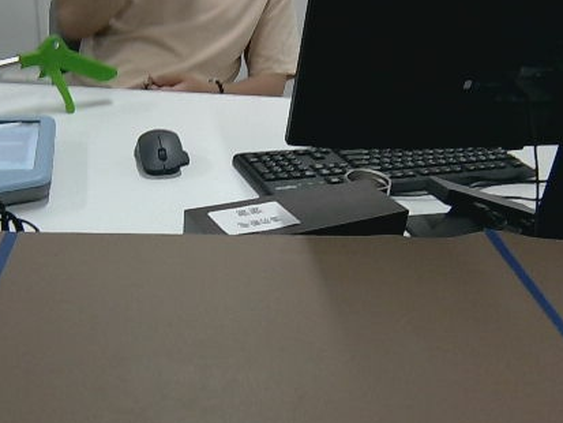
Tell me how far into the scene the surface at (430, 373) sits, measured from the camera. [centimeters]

43.4 centimeters

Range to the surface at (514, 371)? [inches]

17.6 inches

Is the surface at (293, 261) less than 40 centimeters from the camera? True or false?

False

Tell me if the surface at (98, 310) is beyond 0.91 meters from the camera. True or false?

False

